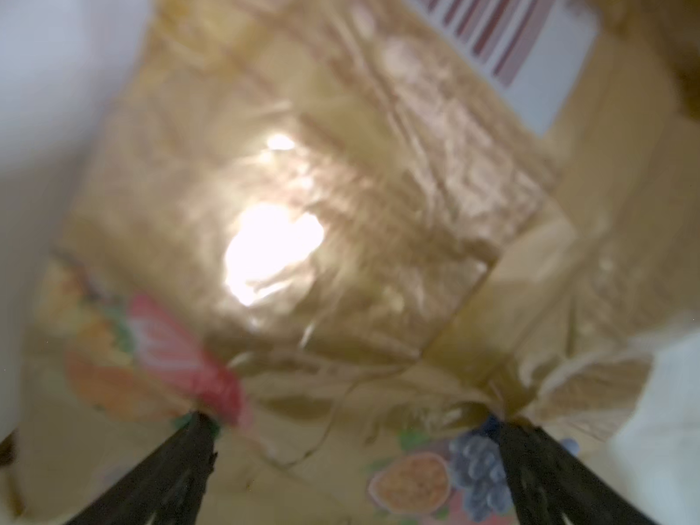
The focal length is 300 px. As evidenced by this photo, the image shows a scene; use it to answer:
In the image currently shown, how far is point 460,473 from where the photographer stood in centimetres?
8.9

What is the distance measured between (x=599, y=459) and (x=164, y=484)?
0.493 feet

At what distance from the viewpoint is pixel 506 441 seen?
8.6 centimetres

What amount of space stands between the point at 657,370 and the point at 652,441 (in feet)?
0.079

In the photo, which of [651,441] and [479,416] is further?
[651,441]

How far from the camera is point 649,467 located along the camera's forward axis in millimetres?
104

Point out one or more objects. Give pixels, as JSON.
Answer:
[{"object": "large golden crinkly packet", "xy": [348, 205]}]

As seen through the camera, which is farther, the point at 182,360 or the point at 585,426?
the point at 585,426

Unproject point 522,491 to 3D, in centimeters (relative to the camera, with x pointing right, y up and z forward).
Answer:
(4.8, -6.0, 8.2)

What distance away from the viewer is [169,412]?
0.256ft

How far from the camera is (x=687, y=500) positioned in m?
0.094

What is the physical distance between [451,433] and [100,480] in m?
0.111

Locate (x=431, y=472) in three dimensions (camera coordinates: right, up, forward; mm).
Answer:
(24, -58, 88)

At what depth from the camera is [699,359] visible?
100 mm

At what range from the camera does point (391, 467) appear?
0.085 m

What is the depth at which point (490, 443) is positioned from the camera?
8.6 centimetres

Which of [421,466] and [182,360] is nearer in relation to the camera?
[182,360]

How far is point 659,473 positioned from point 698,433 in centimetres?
1.8
